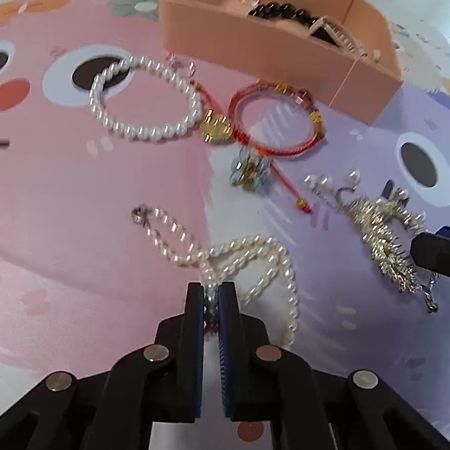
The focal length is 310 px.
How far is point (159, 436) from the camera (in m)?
0.113
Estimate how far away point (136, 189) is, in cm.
16.2
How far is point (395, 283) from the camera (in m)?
0.154
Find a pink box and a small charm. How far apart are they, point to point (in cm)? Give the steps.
Pink box: pixel (204, 9), depth ≈ 17.1 cm
Small charm: pixel (249, 169), depth ≈ 15.9 cm
Offset across the image ≈ 11.2 cm
Depth offset = 17.1 - 15.9 = 1.2 cm
Total distance = √(offset across the image² + depth offset²) = √(11.2² + 1.2²) = 11.3 cm
